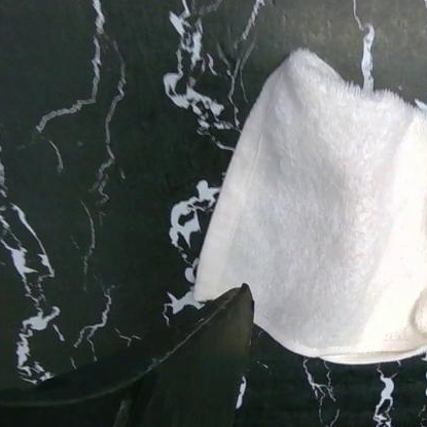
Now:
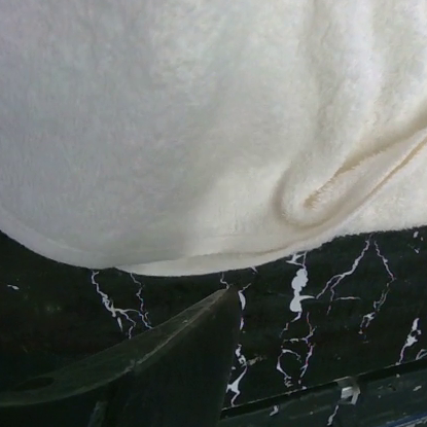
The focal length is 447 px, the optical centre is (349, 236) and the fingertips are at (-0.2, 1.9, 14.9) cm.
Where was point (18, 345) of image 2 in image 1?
[263, 401]
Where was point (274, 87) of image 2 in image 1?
[407, 254]
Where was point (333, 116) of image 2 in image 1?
out of view
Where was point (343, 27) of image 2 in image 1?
out of view
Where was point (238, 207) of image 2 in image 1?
[388, 323]
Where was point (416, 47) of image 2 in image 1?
out of view
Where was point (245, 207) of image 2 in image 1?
[392, 323]
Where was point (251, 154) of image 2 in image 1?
[395, 292]
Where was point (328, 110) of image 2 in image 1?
out of view
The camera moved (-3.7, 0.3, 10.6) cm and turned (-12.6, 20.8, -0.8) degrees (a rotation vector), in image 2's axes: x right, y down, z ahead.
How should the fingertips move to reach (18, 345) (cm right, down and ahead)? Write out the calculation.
Same point in image 1: (263, 401)
Lens distortion: too large to triangulate
Estimated depth: about 17.5 cm
Right of the camera: about -13.2 cm
Down from the camera: about 4.3 cm
Offset = (right, down, depth) - fingertips = (-13.2, 4.3, 17.5) - (-0.2, 1.9, 14.9) = (-13.0, 2.4, 2.6) cm
Would the fingertips close on that exact spot? no
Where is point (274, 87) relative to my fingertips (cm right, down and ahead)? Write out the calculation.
Same point in image 1: (407, 254)
Lens distortion: small
Without the rotation = (407, 254) rotated by (12.6, -20.8, 0.8) degrees = (242, 153)
Parallax in y = 153 - 87 = 66 px
Pixels from centre = 153 - 236 = -83 px
Depth = (focal length * move down - pixels from centre * move ahead) / parallax = (447 * 0.3 - (-83) * 10.6) / 66 = (134.1 - (-879.8)) / 66 = 1013.9 / 66 = 15.4 cm
Right of the camera = (x - centre x) * depth / focal length = (274 - 349) * 15.4 / 447 = -2.6 cm
Down from the camera = (y - centre y) * depth / focal length = (87 - 236) * 15.4 / 447 = -5.1 cm
Offset = (right, down, depth) - fingertips = (-2.6, -5.1, 15.4) - (-0.2, 1.9, 14.9) = (-2.4, -7.0, 0.5) cm
Would the fingertips close on that exact spot? no
